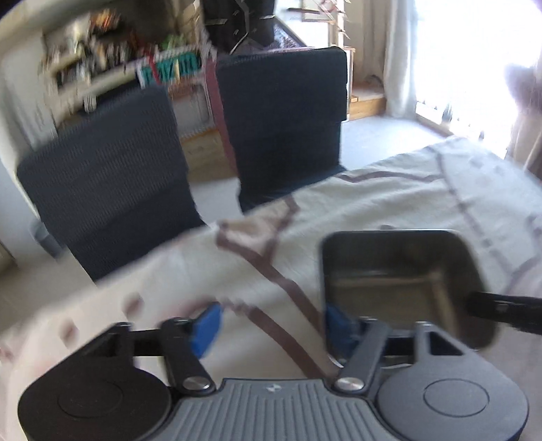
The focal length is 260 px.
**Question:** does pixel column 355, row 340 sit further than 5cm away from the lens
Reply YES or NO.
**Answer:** YES.

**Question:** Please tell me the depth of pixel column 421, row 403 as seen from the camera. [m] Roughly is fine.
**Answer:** It's 0.04m away.

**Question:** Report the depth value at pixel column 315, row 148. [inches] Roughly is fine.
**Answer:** 32in, roughly.

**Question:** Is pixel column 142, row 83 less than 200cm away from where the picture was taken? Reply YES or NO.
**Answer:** YES.

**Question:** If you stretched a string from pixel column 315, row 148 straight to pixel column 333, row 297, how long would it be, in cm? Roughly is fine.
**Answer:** Around 69cm, point to point.

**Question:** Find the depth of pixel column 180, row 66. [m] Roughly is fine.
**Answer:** Close to 1.28m.

